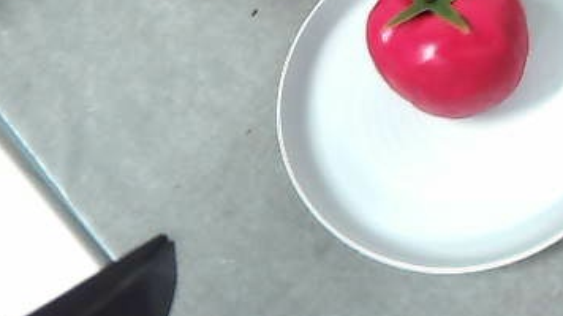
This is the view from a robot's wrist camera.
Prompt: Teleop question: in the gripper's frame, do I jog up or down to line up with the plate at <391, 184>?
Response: down

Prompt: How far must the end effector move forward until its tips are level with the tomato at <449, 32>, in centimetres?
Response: 19.7 centimetres

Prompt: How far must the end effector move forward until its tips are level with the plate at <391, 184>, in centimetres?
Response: 21.4 centimetres

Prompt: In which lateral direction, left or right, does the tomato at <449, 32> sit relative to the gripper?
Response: right

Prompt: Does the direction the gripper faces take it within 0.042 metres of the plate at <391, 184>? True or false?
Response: false

